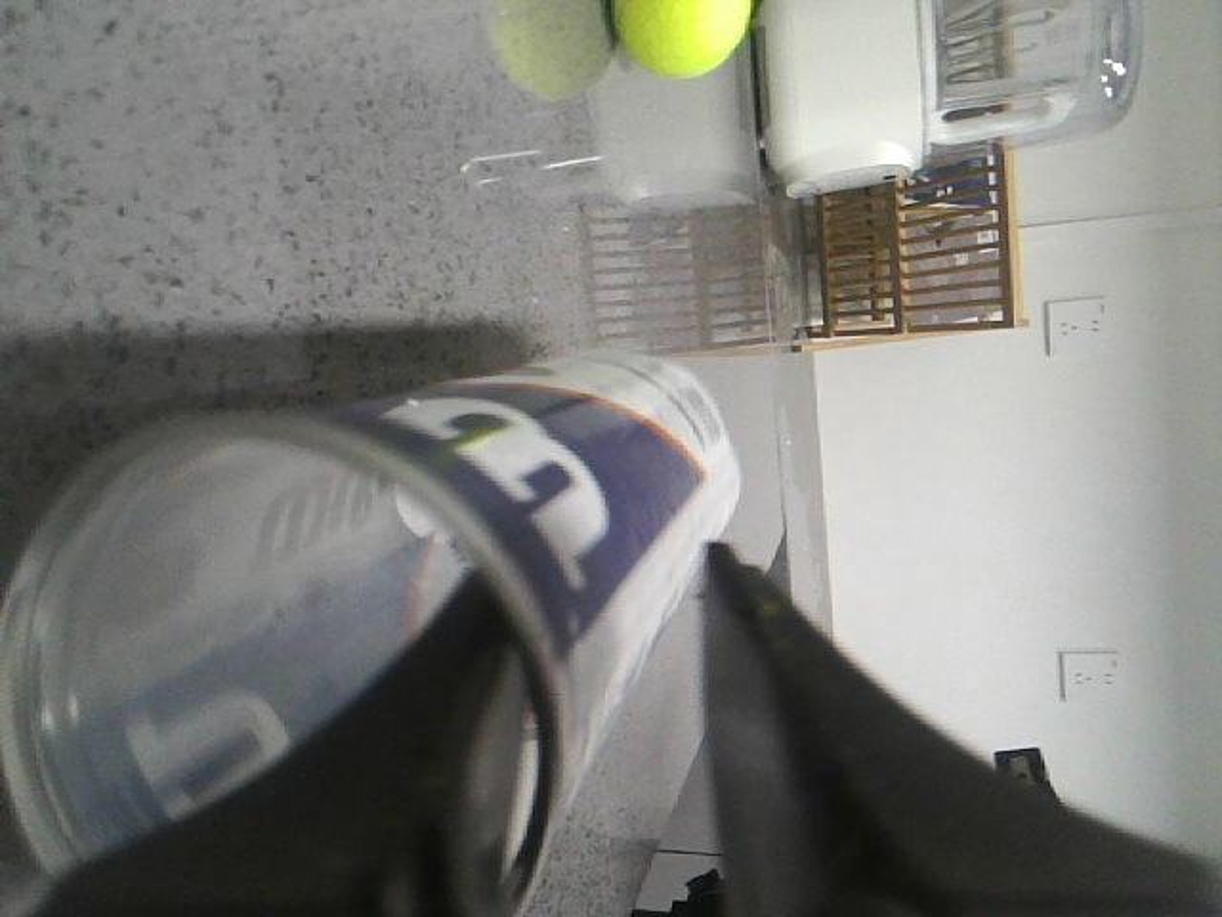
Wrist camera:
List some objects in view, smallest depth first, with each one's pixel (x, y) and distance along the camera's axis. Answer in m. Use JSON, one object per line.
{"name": "clear plastic container", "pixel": [205, 597], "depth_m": 0.155}
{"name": "yellow tennis ball", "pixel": [554, 50], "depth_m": 0.362}

